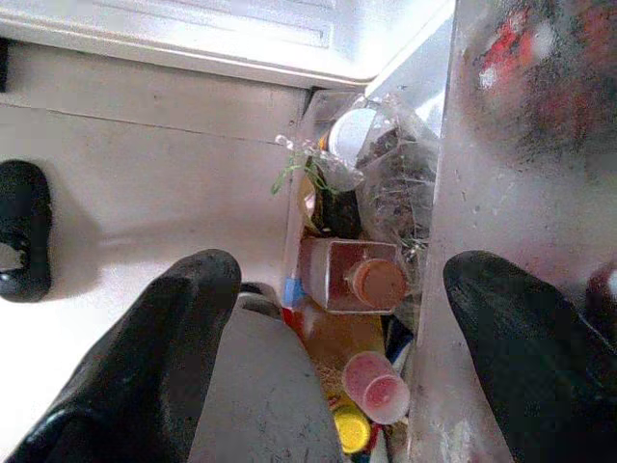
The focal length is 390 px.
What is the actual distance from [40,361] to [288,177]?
421mm

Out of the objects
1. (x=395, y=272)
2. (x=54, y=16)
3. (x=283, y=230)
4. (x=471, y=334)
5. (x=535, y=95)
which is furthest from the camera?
(x=283, y=230)

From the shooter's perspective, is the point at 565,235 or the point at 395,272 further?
the point at 395,272

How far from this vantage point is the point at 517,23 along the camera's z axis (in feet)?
0.454

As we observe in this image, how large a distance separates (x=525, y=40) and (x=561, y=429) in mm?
124

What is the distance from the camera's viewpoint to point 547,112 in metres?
0.121

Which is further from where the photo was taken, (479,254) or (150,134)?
(150,134)

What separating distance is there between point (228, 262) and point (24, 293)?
0.518 meters

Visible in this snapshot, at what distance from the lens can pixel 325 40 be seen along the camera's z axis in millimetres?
455

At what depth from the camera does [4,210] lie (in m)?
0.484

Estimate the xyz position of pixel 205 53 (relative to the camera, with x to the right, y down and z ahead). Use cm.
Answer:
(-12.0, -20.0, 45.1)

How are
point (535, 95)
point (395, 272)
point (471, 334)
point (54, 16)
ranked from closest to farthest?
point (471, 334)
point (535, 95)
point (395, 272)
point (54, 16)

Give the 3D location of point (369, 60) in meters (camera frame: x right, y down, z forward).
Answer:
(0.071, -0.195, 0.458)

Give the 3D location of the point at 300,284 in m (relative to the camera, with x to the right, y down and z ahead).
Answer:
(-0.011, 0.071, 0.482)

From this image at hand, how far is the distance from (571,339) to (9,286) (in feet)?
1.909

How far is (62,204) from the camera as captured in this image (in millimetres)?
527

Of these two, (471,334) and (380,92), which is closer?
(471,334)

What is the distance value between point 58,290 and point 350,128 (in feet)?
1.453

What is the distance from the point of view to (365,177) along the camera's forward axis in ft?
1.397

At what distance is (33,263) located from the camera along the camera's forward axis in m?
0.490

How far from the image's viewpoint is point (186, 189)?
1.824 feet

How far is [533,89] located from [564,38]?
0.016 meters

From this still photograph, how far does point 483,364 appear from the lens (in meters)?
0.084
